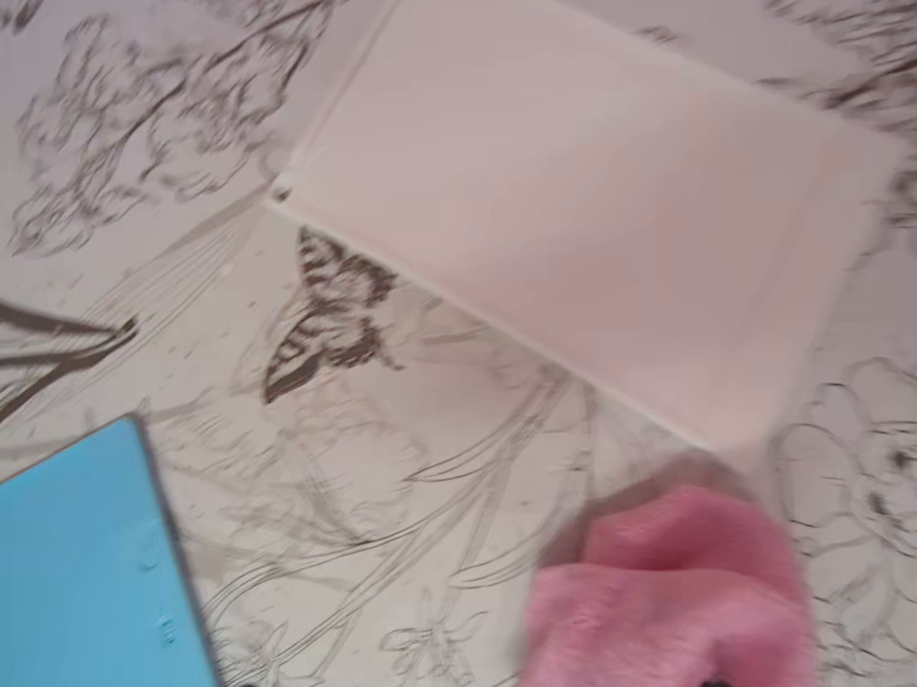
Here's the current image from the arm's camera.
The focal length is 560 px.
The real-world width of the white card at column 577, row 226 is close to 15.2 cm.
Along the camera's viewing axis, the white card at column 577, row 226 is 26.0 cm out.
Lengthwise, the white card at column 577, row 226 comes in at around 25.7 cm.
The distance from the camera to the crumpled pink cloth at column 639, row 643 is 18.1 cm.
